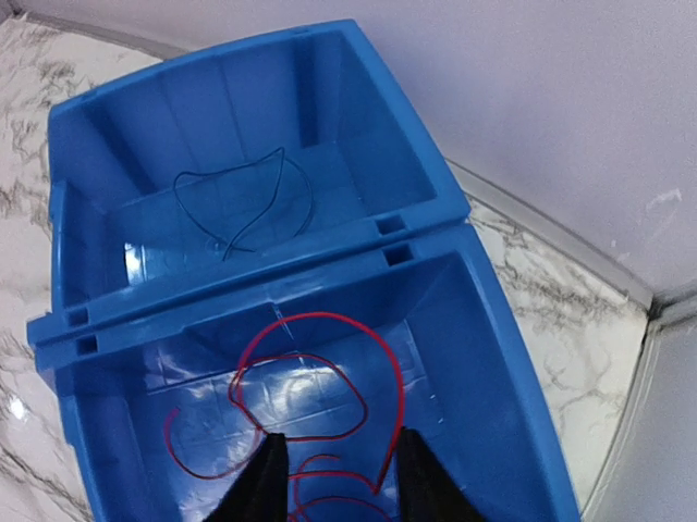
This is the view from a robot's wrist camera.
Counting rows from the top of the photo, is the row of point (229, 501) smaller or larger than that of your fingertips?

The row number is larger for point (229, 501).

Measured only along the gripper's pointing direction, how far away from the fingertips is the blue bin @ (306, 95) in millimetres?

Something like 205 mm.

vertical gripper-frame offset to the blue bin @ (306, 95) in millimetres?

That's 83 mm up, gripper frame.

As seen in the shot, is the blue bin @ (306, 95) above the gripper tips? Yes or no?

Yes.

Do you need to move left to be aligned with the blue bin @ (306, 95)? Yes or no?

Yes.

